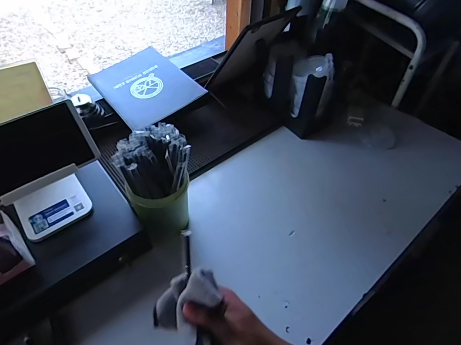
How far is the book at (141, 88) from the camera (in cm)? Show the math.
Edge pixels: (88, 76), (207, 92)
Actual size ≈ 34.6 cm
Apparent size = sqrt((207 - 88)^2 + (92 - 76)^2) = 120 px
Focal length ≈ 310 px
Distance from the camera = focal length * actual size / apparent size = 310 * 34.6 / 120 = 89.4 cm
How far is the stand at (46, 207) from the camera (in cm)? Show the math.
Edge pixels: (3, 204), (77, 167)
Actual size ≈ 14.9 cm
Apparent size = sqrt((77 - 3)^2 + (204 - 167)^2) = 83 px
Distance from the camera = focal length * actual size / apparent size = 310 * 14.9 / 83 = 55.7 cm
